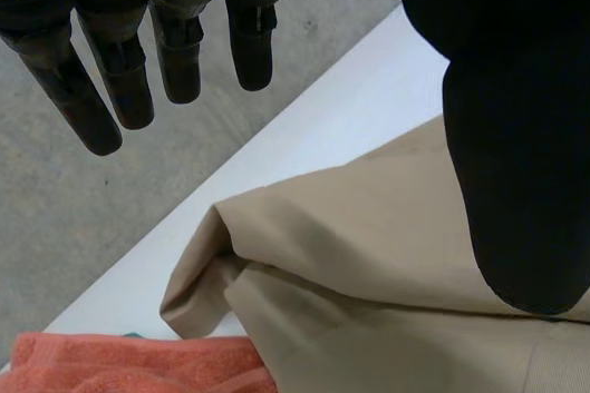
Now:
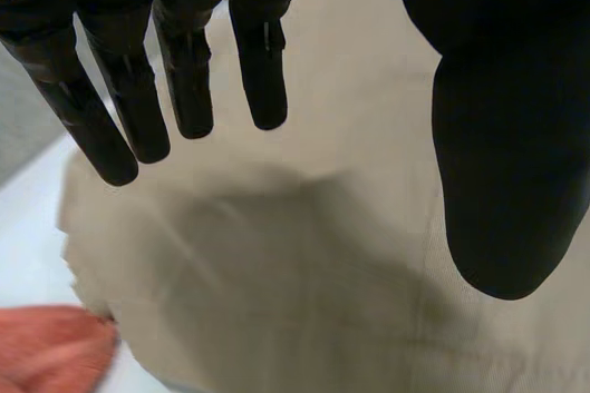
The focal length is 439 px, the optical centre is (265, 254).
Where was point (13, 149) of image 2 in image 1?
[151, 205]
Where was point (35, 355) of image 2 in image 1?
[226, 378]
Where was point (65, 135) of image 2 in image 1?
[193, 191]
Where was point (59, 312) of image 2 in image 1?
[238, 341]
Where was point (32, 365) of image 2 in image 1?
[227, 386]
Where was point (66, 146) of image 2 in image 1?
[196, 201]
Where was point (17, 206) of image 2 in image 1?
[160, 254]
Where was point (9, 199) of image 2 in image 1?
[150, 249]
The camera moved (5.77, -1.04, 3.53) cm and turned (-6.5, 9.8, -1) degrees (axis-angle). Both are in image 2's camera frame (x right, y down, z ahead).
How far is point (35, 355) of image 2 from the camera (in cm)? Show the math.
Match in image 1: (226, 378)
Lens distortion: small
With the camera's turn undone = (226, 378) rotated by (6.5, -9.8, 1) degrees = (149, 327)
Disparity in x = 149 − 35 = 114 px
Pixels from centre = 149 − 265 = -116 px
Depth = (focal length × move right − pixels from centre × move ahead) / disparity = (439 × 5.77 − (-116) × 3.53) / 114 = (2533.03 − (-409.48)) / 114 = 2942.51 / 114 = 25.8 cm
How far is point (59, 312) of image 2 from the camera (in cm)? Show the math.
Match in image 1: (238, 341)
Lens distortion: small
With the camera's turn undone = (238, 341) rotated by (6.5, -9.8, 1) degrees = (161, 290)
Disparity in x = 161 − 59 = 102 px
Pixels from centre = 161 − 265 = -104 px
Depth = (focal length × move right − pixels from centre × move ahead) / disparity = (439 × 5.77 − (-104) × 3.53) / 102 = (2533.03 − (-367.12)) / 102 = 2900.15 / 102 = 28.4 cm
